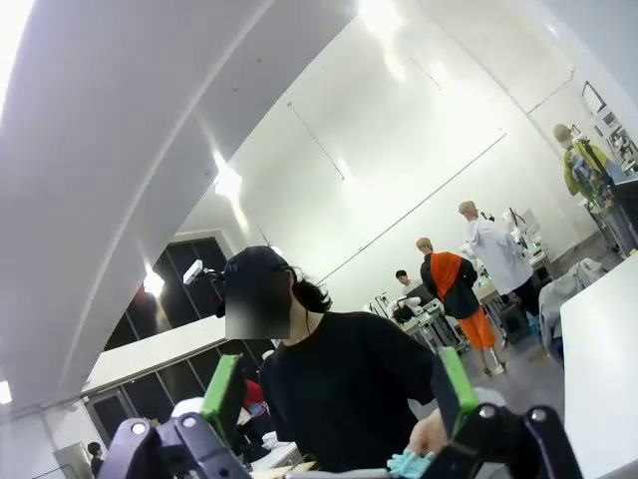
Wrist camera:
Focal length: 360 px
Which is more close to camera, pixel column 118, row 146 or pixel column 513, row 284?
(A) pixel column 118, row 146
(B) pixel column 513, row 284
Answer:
A
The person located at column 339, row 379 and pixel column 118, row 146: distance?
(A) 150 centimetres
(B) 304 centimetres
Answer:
A
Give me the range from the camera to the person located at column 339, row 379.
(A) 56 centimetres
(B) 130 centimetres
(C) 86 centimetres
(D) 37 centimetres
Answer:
C
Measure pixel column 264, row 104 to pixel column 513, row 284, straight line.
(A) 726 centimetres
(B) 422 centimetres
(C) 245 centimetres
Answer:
C
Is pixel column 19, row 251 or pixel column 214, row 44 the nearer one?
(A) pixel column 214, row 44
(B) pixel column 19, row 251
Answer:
A
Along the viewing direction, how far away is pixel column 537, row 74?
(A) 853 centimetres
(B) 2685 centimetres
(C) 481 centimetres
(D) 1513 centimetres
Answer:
C
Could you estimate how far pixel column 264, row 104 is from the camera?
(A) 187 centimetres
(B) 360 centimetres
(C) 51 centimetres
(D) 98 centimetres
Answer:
A
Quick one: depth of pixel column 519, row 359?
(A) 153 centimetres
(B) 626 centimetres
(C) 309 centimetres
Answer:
C
